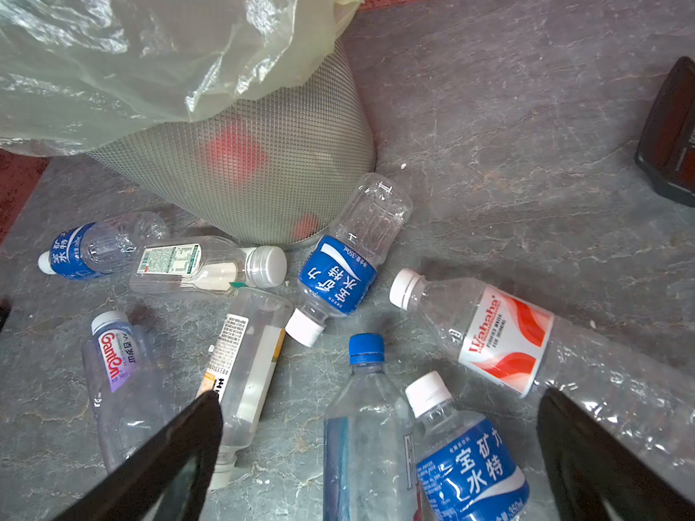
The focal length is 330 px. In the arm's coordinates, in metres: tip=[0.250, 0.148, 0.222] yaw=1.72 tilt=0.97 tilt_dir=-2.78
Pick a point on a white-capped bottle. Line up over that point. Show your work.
White-capped bottle: pixel (464, 463)
Where the gripper would land: (440, 403)
Error right in the image ~ 0.014 m
Error up in the image ~ -0.032 m
Image right, in the arm's axes = (cos(yaw), sin(yaw)) = (cos(1.72), sin(1.72)) = (-0.149, 0.989)
Image up, in the arm's axes = (-sin(yaw), cos(yaw)) = (-0.989, -0.149)
Move = error right * image right + error up * image up = 0.014 * (-0.149, 0.989) + (-0.032) * (-0.989, -0.149) = (0.030, 0.019) m
New position = tip + move = (0.250, 0.148) + (0.030, 0.019) = (0.280, 0.167) m
Length of the move = sqrt(0.030**2 + 0.019**2) = 0.036 m
Already lined up (within 0.02 m)? 0.036 >= 0.02, so no
